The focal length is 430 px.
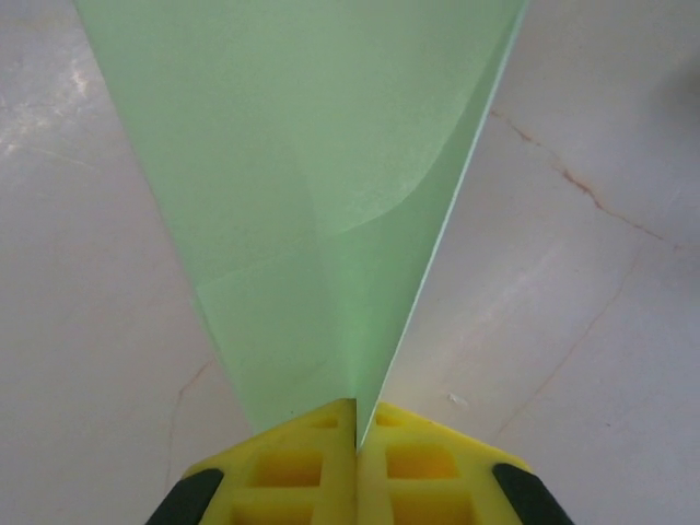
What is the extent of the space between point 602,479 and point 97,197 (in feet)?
0.459

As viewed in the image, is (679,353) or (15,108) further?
(679,353)

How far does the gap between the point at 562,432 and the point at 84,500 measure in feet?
0.375

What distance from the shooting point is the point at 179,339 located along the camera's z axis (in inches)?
3.77

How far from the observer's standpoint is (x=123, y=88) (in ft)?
0.299

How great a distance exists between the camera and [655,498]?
11.2 centimetres

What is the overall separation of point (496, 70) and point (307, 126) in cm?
4.7

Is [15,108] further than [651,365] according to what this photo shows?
No

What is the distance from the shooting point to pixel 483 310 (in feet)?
0.340

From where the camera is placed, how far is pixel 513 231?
0.104 m

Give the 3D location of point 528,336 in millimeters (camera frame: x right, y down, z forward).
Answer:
(44, 18, 106)

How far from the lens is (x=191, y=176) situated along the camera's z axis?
0.093 metres

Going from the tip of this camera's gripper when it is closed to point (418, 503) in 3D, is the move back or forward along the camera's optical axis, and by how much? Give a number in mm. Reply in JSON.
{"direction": "back", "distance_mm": 35}

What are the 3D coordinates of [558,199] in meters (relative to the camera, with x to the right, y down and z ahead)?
(0.051, -0.015, 0.105)

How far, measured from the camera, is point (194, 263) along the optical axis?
0.309 feet

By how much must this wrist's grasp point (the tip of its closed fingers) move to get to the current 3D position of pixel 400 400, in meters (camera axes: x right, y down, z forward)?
(0.010, -0.002, 0.009)

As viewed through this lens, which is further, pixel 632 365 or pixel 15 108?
pixel 632 365

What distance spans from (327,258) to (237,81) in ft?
0.141

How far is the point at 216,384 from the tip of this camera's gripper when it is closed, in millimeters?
33

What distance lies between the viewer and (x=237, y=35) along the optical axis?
0.300 ft

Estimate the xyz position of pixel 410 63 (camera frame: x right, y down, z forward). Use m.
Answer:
(0.014, -0.045, 0.096)

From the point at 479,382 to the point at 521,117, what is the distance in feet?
0.212

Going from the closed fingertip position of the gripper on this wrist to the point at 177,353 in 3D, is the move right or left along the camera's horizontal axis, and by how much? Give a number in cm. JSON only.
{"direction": "left", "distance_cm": 4.0}

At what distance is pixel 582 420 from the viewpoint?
4.27 inches

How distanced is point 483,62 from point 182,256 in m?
0.082
